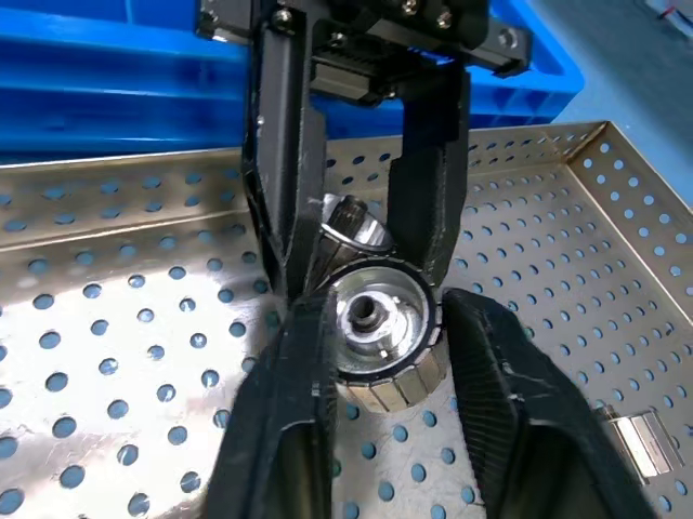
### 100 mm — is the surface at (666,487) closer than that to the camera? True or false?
False

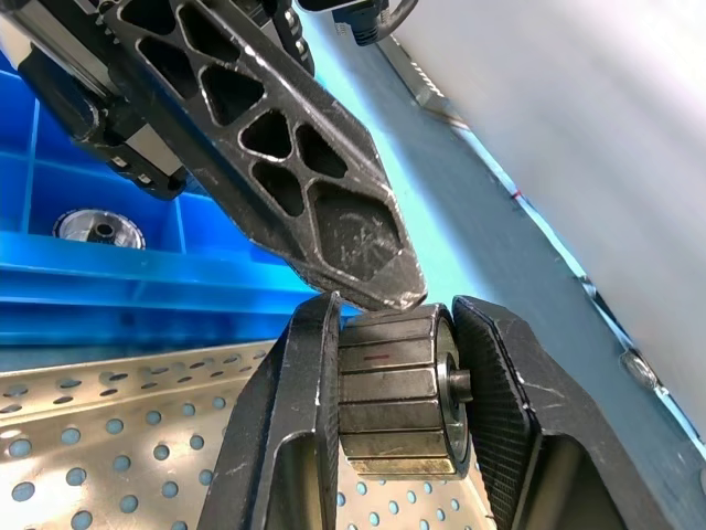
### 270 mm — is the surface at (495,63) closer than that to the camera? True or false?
False

